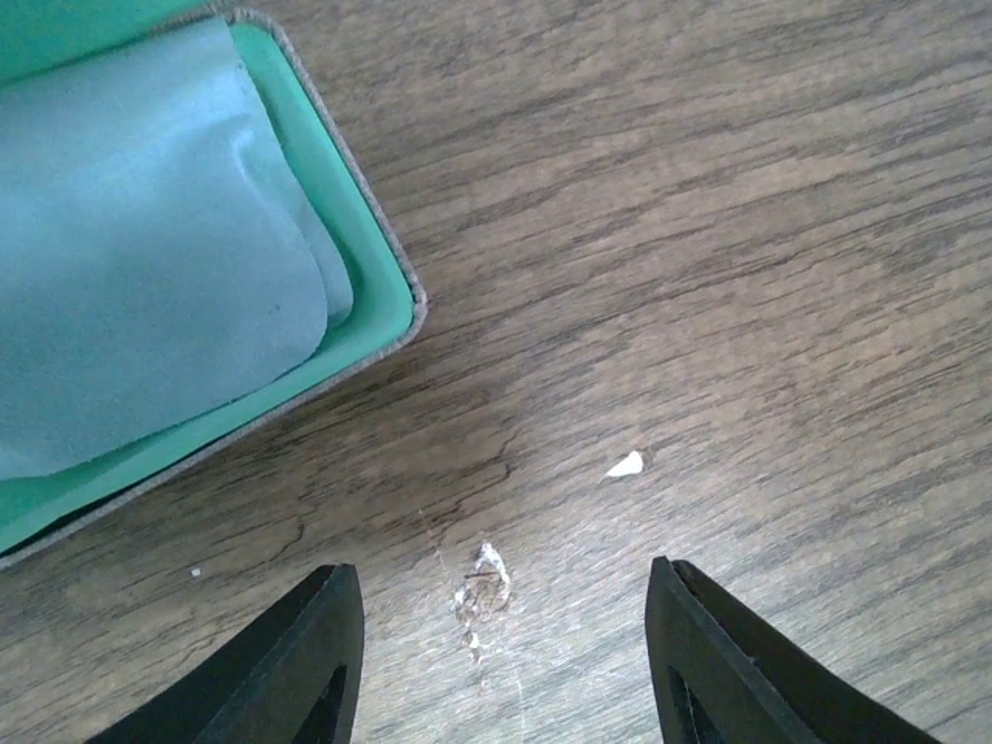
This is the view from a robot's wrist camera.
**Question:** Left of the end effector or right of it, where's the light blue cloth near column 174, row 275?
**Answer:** Left for the light blue cloth near column 174, row 275.

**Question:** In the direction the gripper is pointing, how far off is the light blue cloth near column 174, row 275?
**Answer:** About 0.039 m, forward only.

